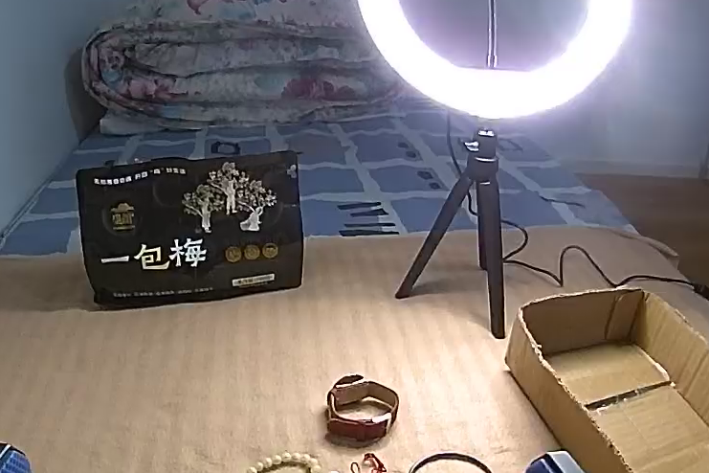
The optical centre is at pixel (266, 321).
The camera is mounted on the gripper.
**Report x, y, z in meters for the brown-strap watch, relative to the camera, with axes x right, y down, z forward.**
(0.076, 0.105, 0.484)

